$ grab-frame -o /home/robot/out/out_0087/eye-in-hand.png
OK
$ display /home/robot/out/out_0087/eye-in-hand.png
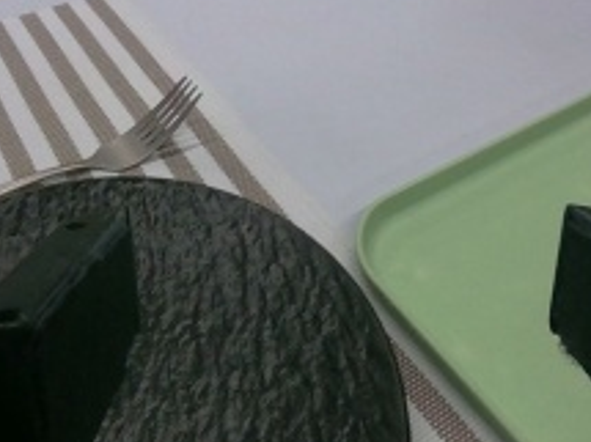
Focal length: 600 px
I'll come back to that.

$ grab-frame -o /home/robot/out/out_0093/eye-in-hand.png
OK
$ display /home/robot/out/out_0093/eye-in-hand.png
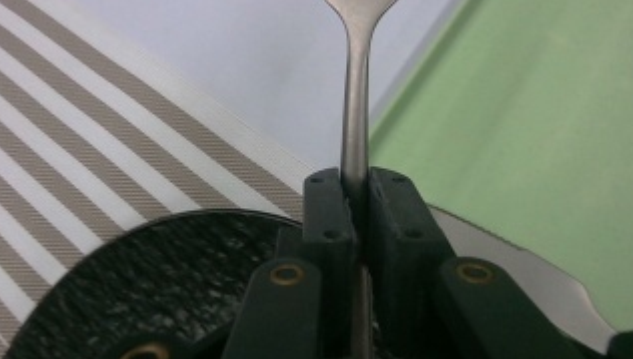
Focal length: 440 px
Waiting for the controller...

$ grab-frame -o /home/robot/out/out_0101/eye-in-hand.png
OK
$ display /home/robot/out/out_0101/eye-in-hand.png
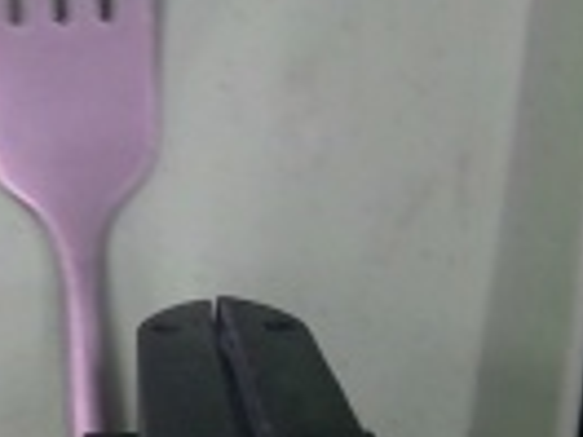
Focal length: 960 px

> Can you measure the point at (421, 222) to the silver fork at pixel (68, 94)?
2.0 inches
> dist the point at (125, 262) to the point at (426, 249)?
1.6 inches
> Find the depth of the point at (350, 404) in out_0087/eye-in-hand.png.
7.8 inches
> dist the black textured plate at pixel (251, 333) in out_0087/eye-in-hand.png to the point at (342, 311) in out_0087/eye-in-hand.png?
1.3 inches
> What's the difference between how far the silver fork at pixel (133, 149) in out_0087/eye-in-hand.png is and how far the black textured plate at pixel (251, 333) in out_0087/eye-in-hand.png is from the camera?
3.7 inches
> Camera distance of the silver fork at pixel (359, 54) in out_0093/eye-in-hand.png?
4.0 inches
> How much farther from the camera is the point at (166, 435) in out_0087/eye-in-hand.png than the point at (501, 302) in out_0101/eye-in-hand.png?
2.5 inches
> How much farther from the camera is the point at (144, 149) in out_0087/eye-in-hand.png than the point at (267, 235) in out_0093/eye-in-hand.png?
4.7 inches
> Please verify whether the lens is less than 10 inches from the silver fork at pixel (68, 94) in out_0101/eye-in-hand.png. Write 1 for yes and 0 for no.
1
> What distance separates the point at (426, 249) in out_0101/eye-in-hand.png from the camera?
5.3 inches
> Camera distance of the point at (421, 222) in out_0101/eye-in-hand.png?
5.3 inches
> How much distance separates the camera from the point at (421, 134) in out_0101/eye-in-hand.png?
5.4 inches
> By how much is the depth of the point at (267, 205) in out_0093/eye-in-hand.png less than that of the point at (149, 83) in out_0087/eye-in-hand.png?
5.2 inches
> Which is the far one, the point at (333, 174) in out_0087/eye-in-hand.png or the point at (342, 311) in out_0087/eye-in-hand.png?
The point at (333, 174) in out_0087/eye-in-hand.png
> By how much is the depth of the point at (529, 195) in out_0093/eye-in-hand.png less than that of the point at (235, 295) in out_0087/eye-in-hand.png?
1.4 inches
